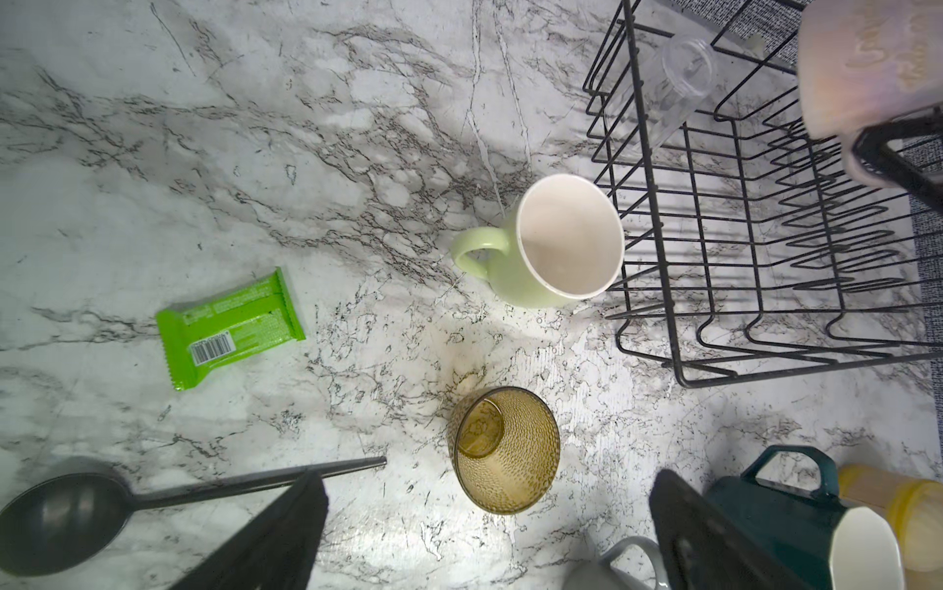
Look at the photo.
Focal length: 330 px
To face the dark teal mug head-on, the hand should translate 258mm to the right and 168mm down.
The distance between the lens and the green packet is 228mm.
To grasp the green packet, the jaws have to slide left.
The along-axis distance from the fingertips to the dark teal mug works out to 78mm.
